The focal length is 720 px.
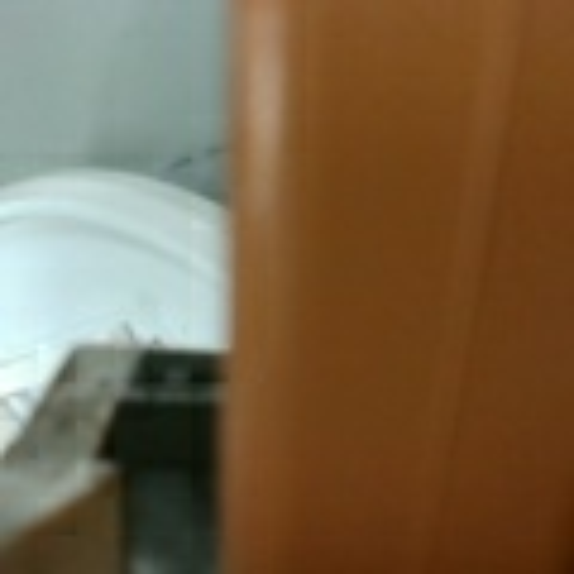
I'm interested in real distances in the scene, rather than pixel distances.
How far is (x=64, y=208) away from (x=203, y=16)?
0.340 ft

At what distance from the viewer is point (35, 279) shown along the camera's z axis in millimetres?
246

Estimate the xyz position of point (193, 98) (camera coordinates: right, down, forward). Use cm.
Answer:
(-4.6, -8.4, 28.8)

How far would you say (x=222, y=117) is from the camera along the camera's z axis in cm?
28.5

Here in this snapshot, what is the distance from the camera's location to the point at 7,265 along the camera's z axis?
9.88 inches

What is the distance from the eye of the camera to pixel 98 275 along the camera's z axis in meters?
0.23

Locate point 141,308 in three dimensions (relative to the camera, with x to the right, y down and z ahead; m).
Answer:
(-0.052, 0.000, 0.223)

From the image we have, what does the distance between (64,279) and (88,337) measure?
0.067 feet

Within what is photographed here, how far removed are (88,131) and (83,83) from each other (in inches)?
0.79

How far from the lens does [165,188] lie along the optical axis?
0.677 feet

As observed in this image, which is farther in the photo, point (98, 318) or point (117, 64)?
point (117, 64)

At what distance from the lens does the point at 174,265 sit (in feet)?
0.68

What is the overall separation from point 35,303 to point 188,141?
0.09 m

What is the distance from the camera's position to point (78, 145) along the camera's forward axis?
0.33 m

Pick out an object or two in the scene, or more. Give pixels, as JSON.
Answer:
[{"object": "held toast", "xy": [394, 289]}]

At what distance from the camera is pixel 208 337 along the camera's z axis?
0.698ft

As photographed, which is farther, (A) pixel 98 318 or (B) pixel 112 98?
(B) pixel 112 98
